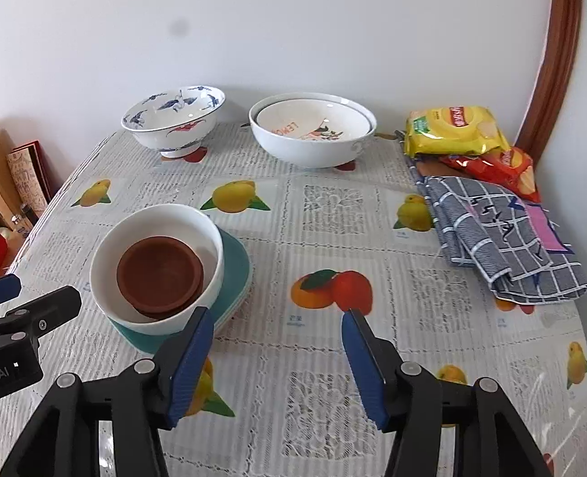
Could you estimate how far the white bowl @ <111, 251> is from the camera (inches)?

Around 8 in.

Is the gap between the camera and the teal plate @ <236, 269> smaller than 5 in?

Nope.

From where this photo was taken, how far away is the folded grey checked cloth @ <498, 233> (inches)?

Around 12 in.

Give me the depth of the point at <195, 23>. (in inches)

Around 15 in.

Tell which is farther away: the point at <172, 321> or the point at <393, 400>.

The point at <172, 321>.

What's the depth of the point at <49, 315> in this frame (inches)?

Around 4 in.

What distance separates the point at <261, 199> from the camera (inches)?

Around 14 in.

